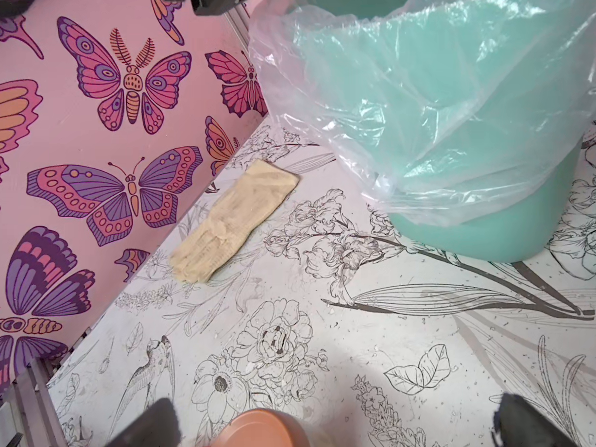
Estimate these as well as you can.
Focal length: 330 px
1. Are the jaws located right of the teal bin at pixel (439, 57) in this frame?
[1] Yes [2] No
2
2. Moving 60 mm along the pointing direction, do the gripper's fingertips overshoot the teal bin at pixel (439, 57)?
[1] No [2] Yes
1
